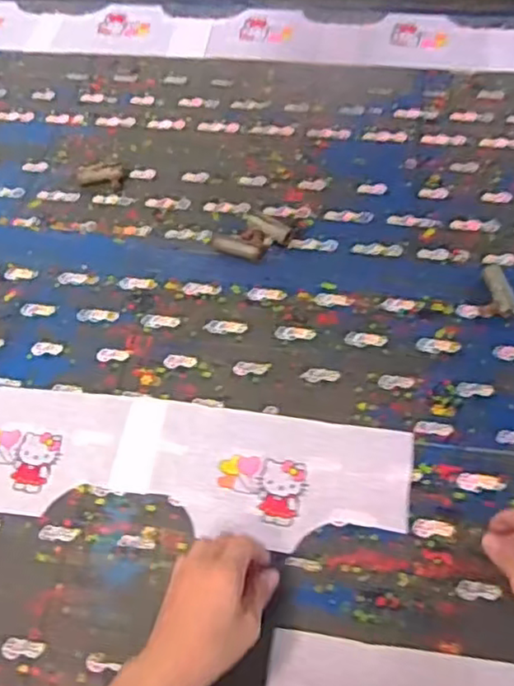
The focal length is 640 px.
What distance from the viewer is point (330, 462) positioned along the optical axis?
619 millimetres

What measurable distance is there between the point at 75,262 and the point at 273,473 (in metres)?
0.366

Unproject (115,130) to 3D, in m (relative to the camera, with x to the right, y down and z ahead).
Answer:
(-0.200, -0.296, 0.923)

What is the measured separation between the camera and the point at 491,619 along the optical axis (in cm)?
53.4

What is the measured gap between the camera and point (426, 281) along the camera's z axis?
738 mm

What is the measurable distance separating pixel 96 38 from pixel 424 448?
2.798 feet

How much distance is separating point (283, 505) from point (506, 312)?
32.3 centimetres

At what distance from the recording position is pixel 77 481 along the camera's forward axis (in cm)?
62.1

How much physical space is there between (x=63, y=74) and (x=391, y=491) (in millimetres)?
806

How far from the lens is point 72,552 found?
0.585 metres

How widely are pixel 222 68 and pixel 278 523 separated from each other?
0.701m

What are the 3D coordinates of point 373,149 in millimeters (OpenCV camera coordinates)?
(154, -253, 869)

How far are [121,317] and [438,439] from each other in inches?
14.62

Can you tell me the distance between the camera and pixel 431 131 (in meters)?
0.879

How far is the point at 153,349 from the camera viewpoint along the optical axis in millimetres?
710

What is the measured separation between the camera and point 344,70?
96.1cm

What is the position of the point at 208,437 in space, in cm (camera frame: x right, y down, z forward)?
(-4.9, 9.7, 64.2)

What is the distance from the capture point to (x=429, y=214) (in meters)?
0.797
